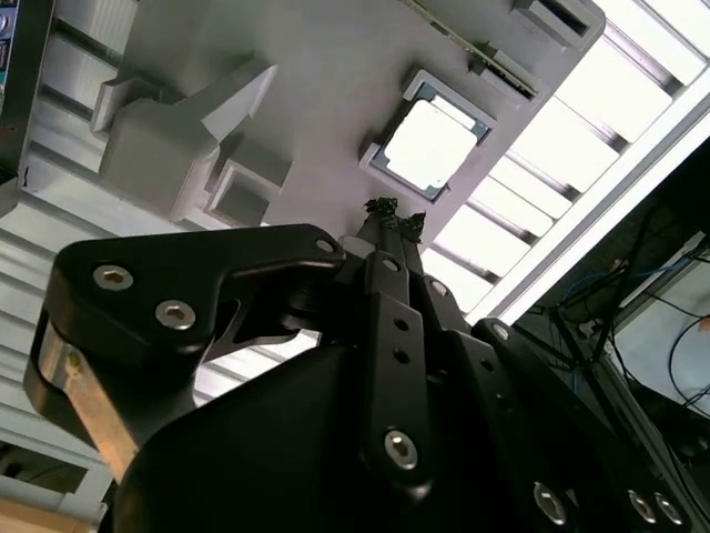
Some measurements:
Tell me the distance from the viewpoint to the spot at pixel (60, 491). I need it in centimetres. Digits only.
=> 81.6
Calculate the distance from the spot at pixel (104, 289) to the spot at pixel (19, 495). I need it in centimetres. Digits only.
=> 98.7
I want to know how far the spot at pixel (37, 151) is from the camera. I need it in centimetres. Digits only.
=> 28.2
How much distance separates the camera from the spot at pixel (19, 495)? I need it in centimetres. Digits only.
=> 77.8
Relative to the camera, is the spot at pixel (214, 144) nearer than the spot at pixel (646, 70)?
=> yes
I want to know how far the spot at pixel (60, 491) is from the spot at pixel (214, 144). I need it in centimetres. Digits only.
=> 96.4
